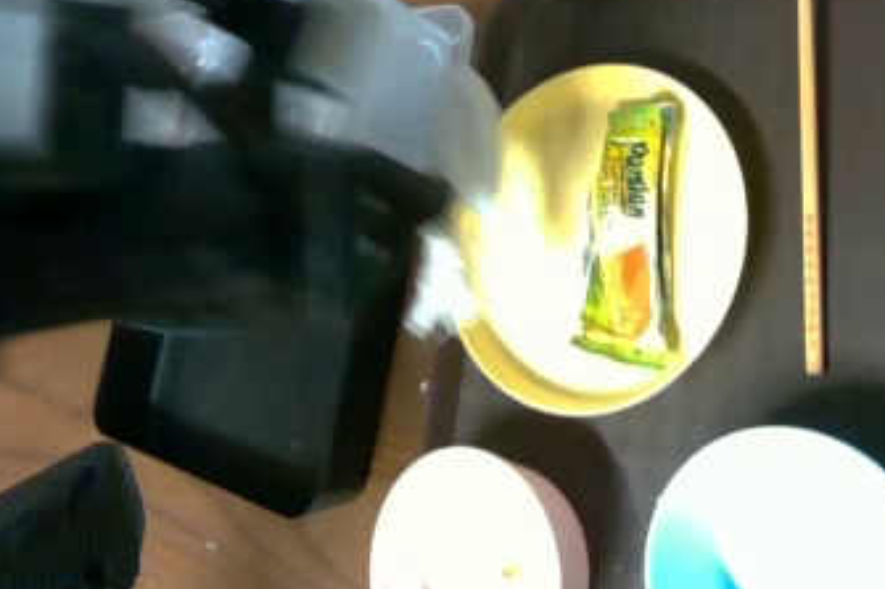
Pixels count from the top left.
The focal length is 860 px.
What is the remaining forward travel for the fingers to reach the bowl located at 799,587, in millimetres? 191
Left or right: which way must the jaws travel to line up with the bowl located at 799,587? right
